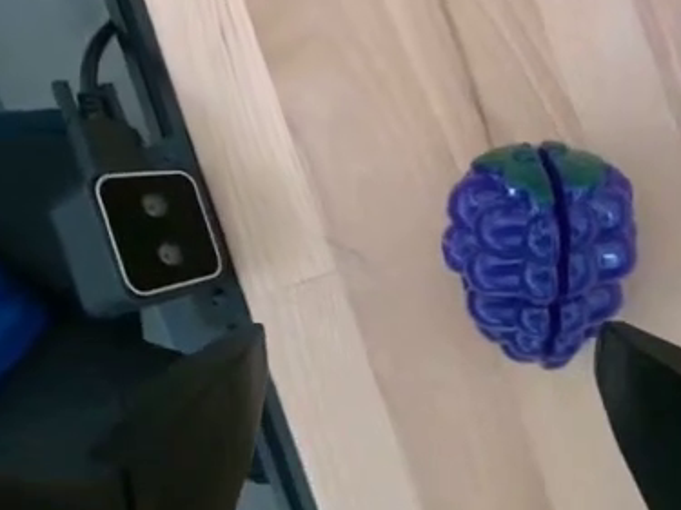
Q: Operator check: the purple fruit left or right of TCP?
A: right
